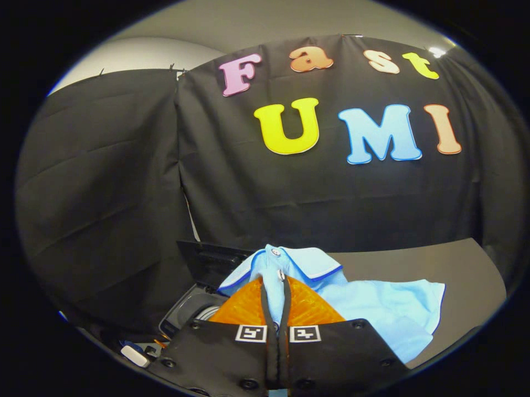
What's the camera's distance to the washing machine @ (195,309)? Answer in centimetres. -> 47.3cm
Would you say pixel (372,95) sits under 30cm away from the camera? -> no
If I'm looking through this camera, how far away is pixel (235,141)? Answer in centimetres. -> 90.2cm
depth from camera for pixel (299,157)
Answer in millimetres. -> 838mm
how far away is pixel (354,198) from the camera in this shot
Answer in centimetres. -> 77.7cm
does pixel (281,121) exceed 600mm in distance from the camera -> yes
